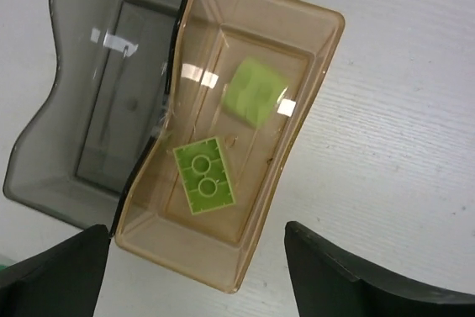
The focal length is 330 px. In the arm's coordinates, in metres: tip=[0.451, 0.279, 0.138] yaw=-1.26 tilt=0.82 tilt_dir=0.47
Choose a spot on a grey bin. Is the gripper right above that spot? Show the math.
Grey bin: at (74, 157)
Spot straight below the gripper: (220, 207)
Error right in the picture ≈ -0.120 m
Error up in the picture ≈ 0.036 m
Picture right, in the arm's axes = (cos(yaw), sin(yaw)) = (cos(-1.26), sin(-1.26)) = (0.306, -0.952)
Picture up, in the arm's axes = (-sin(yaw), cos(yaw)) = (0.952, 0.306)
Move = error right × picture right + error up × picture up = -0.120 × (0.306, -0.952) + 0.036 × (0.952, 0.306) = (-0.002, 0.125) m
Target = tip + move = (0.451, 0.279) + (-0.002, 0.125) = (0.449, 0.404) m
Distance to move = √((-0.002)² + 0.125²) = 0.125 m
Lined up (within 0.02 m)? 0.125 ≥ 0.02, so no
